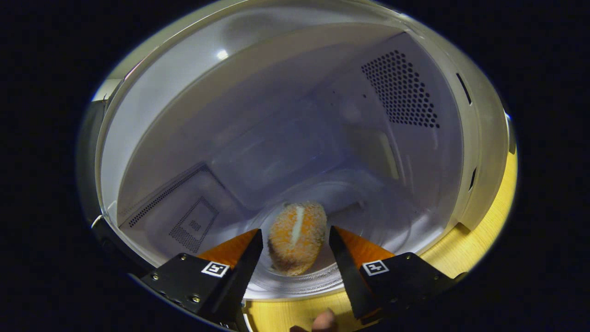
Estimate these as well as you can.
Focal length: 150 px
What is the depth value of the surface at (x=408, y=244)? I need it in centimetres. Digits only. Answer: 9.5
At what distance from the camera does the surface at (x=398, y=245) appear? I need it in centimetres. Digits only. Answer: 10.4
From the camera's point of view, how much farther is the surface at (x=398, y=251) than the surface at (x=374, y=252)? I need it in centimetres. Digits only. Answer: 2.0
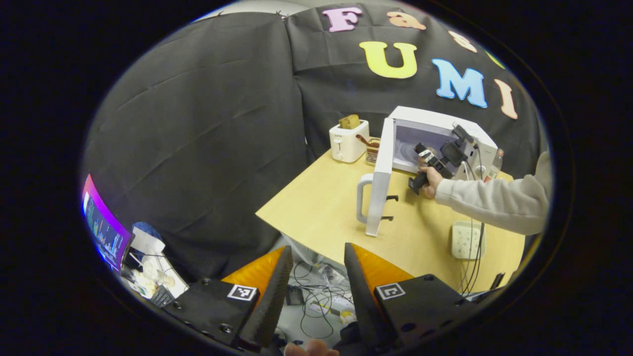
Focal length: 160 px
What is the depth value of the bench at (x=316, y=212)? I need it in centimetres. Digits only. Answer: 58.4
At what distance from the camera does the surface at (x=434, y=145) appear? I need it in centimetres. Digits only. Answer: 55.2
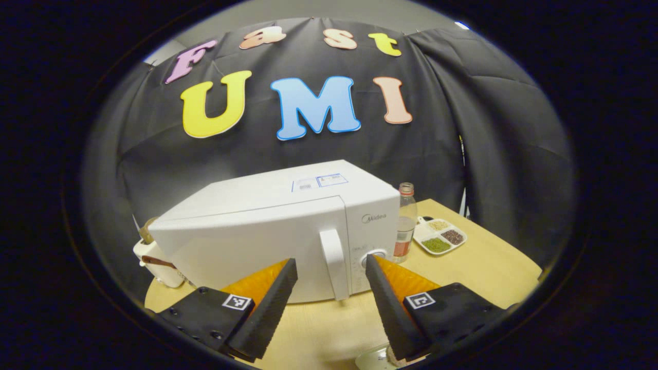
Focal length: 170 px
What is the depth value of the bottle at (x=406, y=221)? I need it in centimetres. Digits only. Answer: 31.7
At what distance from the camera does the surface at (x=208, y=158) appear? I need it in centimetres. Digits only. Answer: 57.1
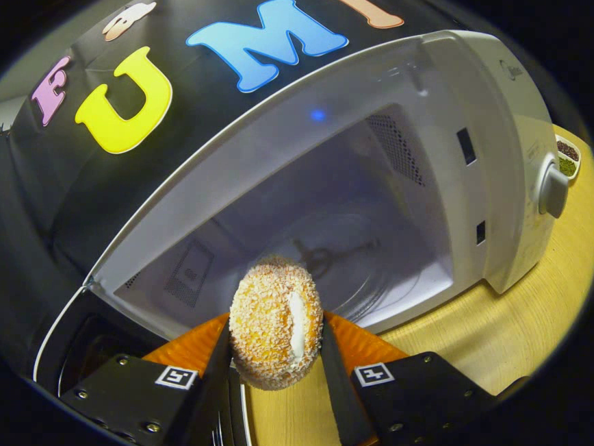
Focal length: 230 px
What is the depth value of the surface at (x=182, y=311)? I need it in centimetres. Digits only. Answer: 19.9
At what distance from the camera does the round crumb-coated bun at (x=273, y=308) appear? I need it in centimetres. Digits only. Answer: 10.8
